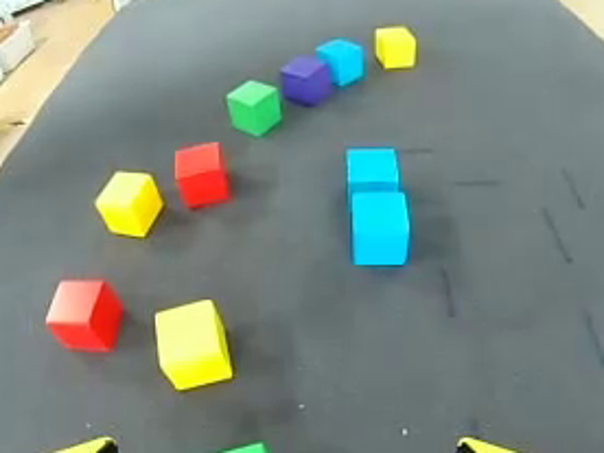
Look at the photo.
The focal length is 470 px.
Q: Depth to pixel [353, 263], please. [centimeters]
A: The camera is 26.7cm from pixel [353, 263].
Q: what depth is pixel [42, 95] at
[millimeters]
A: Looks like 2210mm.
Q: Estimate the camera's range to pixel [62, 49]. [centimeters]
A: Somewhere near 264.6cm.
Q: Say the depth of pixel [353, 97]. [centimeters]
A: It's about 38.9cm away.
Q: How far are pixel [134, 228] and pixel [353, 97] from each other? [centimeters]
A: It comes to 21.4cm.
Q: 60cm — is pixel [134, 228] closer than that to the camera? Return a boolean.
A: True
